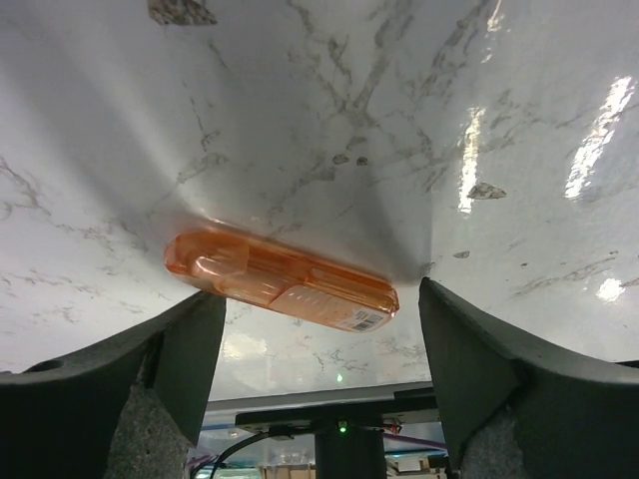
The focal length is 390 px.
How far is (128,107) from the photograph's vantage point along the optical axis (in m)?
0.080

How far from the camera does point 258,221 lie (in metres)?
0.115

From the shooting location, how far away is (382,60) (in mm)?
74

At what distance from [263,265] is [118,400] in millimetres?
57

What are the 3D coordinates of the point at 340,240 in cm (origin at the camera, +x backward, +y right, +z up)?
(-12.6, 0.5, 0.0)

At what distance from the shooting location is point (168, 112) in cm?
8.2

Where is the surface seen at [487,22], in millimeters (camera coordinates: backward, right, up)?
(-69, 29, 39)

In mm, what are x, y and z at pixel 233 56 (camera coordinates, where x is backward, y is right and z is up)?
(-72, -17, 34)

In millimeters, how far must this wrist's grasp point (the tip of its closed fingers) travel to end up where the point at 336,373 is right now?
131

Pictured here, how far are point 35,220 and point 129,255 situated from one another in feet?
0.090

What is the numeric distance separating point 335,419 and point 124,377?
0.968 ft

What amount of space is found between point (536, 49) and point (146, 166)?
8.8 cm

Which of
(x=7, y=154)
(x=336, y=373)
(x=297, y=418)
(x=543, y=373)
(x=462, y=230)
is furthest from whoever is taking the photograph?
(x=297, y=418)

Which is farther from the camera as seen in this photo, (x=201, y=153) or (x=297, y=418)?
(x=297, y=418)

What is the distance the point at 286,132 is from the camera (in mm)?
88

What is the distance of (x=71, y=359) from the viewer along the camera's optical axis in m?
0.079

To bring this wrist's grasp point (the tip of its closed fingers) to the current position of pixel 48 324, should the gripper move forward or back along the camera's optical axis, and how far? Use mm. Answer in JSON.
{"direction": "forward", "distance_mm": 23}

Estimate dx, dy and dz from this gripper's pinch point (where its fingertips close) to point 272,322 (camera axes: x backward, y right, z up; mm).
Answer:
(-31, -23, -19)

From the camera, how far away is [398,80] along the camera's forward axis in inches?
3.07

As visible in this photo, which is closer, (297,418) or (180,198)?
(180,198)

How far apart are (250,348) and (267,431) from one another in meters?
0.216

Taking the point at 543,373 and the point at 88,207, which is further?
the point at 88,207

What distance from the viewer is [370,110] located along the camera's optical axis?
84mm

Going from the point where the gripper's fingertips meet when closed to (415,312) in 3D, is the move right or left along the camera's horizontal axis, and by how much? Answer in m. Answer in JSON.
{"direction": "right", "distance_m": 0.043}

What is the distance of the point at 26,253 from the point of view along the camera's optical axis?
124 mm

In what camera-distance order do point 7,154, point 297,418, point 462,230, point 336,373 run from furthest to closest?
point 297,418, point 336,373, point 462,230, point 7,154

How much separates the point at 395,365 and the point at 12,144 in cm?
22.3
